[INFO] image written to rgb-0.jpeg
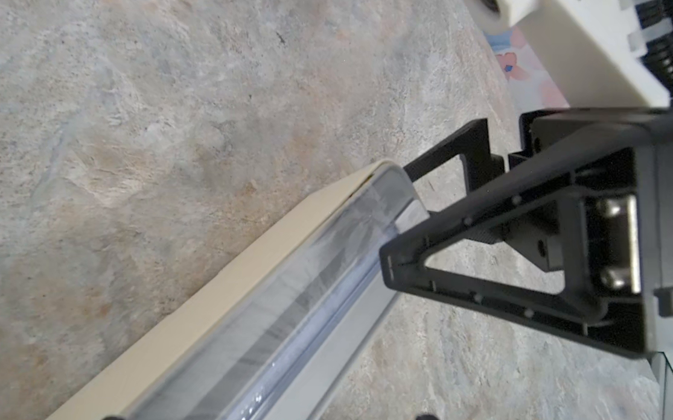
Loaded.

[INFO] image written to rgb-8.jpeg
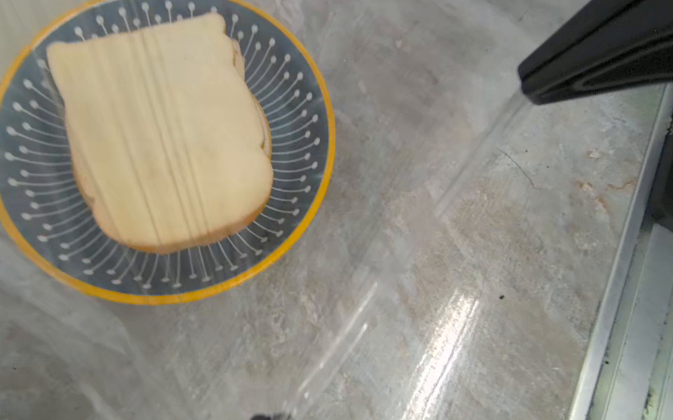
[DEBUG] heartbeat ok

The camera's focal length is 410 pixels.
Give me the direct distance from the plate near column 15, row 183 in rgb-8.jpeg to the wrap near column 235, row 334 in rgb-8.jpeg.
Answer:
The vector from the plate near column 15, row 183 in rgb-8.jpeg to the wrap near column 235, row 334 in rgb-8.jpeg has a length of 14.9 centimetres.
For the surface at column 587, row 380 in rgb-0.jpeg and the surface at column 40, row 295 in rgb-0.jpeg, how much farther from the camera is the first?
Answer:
The depth of the surface at column 587, row 380 in rgb-0.jpeg exceeds that of the surface at column 40, row 295 in rgb-0.jpeg by 31.4 centimetres.
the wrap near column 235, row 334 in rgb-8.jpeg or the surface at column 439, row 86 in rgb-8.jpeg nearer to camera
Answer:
Between the wrap near column 235, row 334 in rgb-8.jpeg and the surface at column 439, row 86 in rgb-8.jpeg, the one closer to the camera is the wrap near column 235, row 334 in rgb-8.jpeg.
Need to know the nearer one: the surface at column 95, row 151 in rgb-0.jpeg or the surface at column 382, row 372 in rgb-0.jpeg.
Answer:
Measured from the camera, the closer of the surface at column 95, row 151 in rgb-0.jpeg and the surface at column 382, row 372 in rgb-0.jpeg is the surface at column 95, row 151 in rgb-0.jpeg.
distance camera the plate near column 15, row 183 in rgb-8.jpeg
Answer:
The camera sees the plate near column 15, row 183 in rgb-8.jpeg at a depth of 20.4 centimetres.
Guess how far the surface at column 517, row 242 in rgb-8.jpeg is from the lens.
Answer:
The range from the camera to the surface at column 517, row 242 in rgb-8.jpeg is 29.4 centimetres.
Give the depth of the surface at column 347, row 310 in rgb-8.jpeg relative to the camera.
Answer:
The camera sees the surface at column 347, row 310 in rgb-8.jpeg at a depth of 24.9 centimetres.
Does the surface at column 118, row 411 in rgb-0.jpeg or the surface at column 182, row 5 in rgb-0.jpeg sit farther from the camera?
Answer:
Of the surface at column 118, row 411 in rgb-0.jpeg and the surface at column 182, row 5 in rgb-0.jpeg, the one with the larger depth is the surface at column 182, row 5 in rgb-0.jpeg.
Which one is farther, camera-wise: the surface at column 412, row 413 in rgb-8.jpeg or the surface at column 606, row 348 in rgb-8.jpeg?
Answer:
Between the surface at column 412, row 413 in rgb-8.jpeg and the surface at column 606, row 348 in rgb-8.jpeg, the object deeper in the scene is the surface at column 606, row 348 in rgb-8.jpeg.
